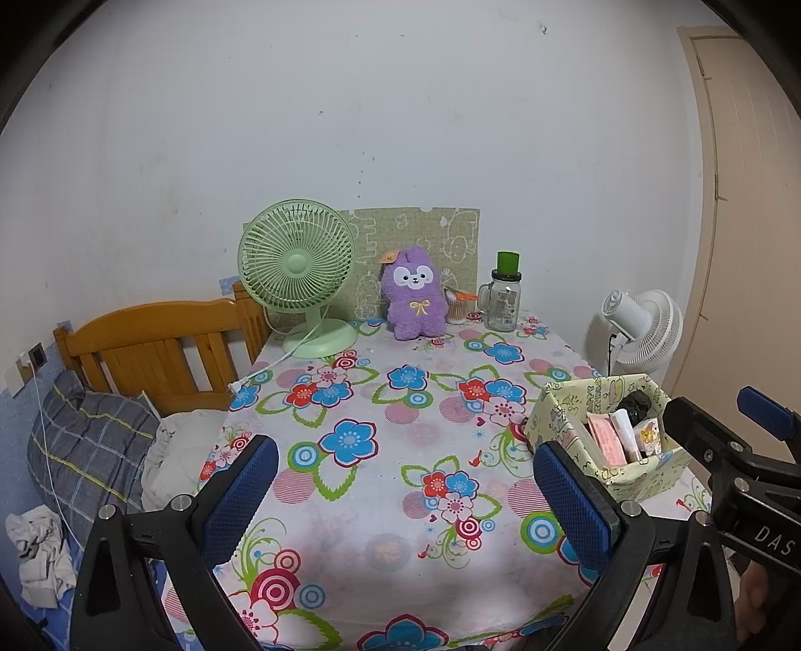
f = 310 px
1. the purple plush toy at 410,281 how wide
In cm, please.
12.5cm
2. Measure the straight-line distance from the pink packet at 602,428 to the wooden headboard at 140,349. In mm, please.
1122mm
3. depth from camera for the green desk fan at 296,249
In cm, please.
48.9cm
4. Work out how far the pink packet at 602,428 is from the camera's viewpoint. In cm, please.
32.6cm
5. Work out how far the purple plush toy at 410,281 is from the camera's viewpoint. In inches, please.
27.0in
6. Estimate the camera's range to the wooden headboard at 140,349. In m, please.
0.686m
